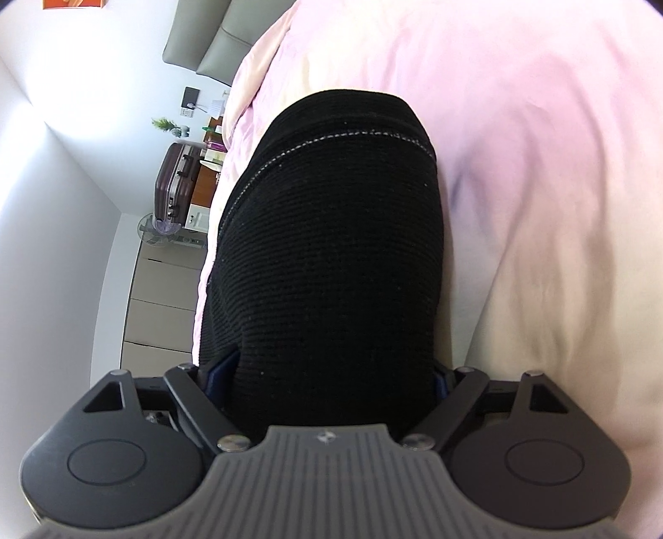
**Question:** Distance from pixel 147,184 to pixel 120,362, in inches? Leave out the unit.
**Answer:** 64.9

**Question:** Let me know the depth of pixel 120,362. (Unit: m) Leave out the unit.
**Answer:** 2.322

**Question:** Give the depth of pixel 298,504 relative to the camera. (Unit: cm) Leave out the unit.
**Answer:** 3.9

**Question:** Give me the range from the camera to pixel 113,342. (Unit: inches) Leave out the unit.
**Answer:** 92.3

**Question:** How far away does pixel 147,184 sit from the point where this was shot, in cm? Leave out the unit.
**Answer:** 224.5

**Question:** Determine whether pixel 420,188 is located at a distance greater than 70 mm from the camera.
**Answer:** yes

